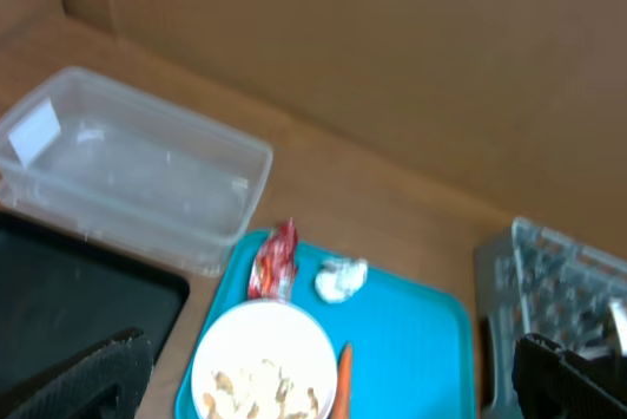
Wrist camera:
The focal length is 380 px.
For a grab at the centre of this view, which way would the grab be too far relative to the black shallow rectangular tray at column 51, row 293, right or left? right
With the gripper at the image centre, which of its sides is more likely to bump the black shallow rectangular tray at column 51, row 293, left or right? left
